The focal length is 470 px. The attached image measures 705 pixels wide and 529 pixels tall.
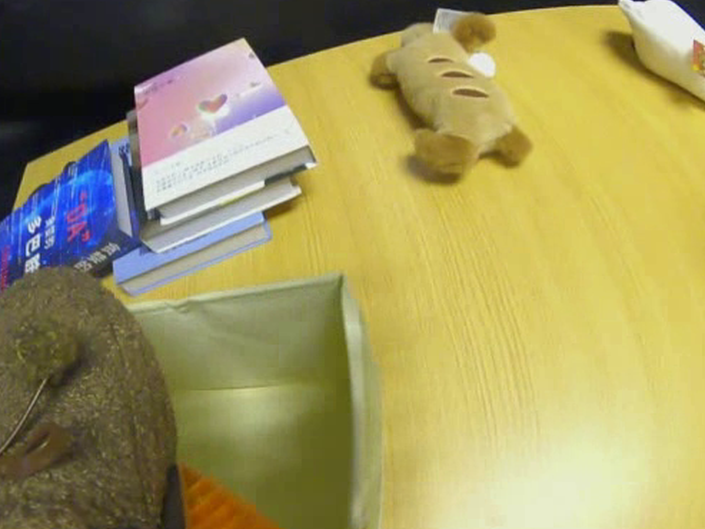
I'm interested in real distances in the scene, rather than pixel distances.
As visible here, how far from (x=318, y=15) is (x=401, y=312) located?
0.518m

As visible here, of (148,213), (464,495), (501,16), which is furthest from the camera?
(501,16)

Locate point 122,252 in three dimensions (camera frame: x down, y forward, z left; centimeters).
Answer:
(-1.5, 42.5, 22.6)

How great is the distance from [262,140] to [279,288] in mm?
222

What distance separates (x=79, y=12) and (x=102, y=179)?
0.313 metres

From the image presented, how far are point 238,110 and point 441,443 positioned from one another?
38.0 centimetres

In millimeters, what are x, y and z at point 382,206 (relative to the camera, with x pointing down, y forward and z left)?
(-63, 461, -32)

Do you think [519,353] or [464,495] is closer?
[464,495]

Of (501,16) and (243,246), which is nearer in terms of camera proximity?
(243,246)

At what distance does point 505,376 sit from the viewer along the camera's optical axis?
350 millimetres

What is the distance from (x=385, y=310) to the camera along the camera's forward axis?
0.401m

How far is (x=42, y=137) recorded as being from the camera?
653 mm

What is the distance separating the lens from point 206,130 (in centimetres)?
42.2

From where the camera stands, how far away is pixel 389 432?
0.341 metres

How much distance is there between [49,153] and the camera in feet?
2.240

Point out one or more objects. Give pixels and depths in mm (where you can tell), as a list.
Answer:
- wooden table (558, 350)
- white bottle (682, 49)
- brown fuzzy shoe (57, 422): 99 mm
- plush toy (455, 99): 429 mm
- open storage box (356, 393)
- blue book (57, 230): 451 mm

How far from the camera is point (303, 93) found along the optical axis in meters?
0.590

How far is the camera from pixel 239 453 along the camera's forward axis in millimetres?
330
